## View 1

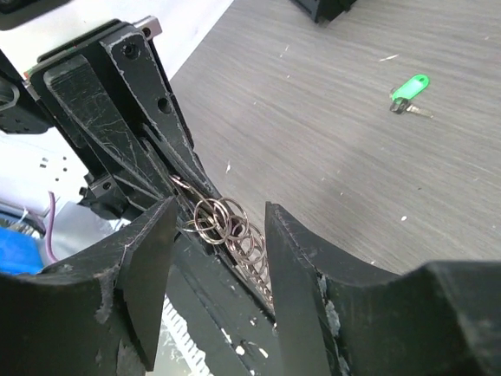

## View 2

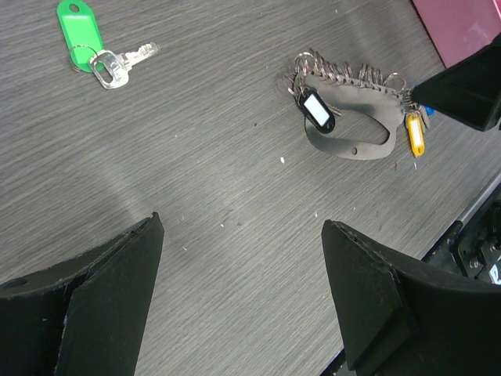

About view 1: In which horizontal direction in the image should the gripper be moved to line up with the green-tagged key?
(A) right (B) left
(A)

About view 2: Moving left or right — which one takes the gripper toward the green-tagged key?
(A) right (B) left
(B)

